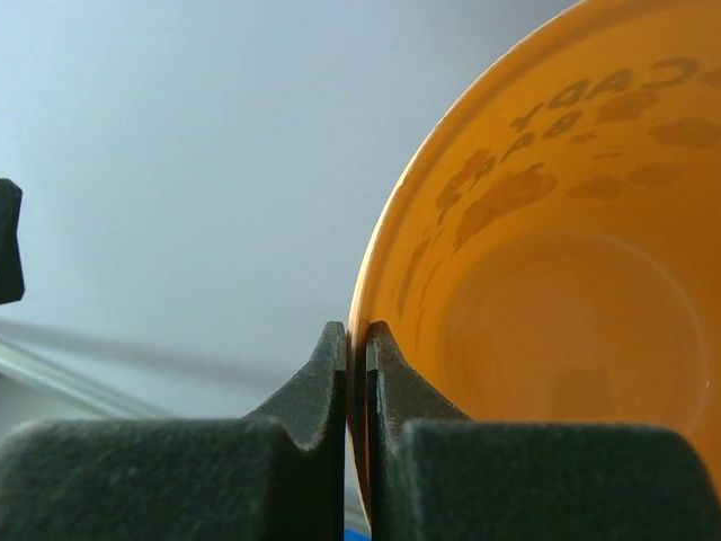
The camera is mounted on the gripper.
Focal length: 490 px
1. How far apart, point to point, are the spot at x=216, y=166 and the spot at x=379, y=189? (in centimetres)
18.0
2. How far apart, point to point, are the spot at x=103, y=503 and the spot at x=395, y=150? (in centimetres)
47.2
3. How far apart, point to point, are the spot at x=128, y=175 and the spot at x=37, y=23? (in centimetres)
17.0
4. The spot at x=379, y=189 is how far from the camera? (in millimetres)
506
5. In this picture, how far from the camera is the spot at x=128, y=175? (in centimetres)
56.2
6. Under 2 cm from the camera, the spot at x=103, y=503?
No.
